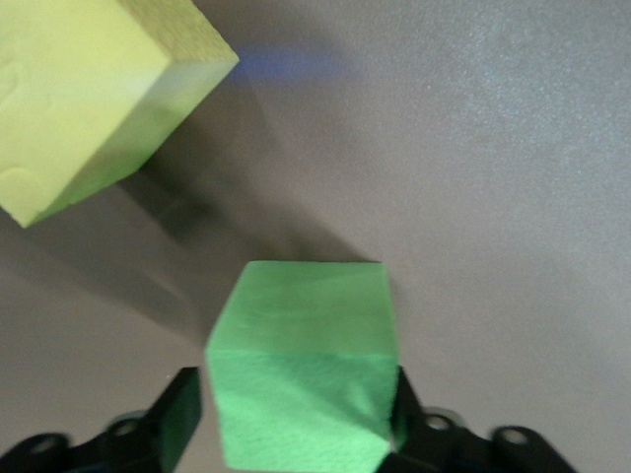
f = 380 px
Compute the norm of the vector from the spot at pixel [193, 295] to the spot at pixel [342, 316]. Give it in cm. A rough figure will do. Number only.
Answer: 8
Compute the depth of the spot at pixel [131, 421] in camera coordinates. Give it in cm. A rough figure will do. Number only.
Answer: 11
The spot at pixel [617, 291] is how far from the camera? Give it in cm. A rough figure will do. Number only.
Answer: 16
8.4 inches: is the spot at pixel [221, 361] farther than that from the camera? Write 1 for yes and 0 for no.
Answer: 0
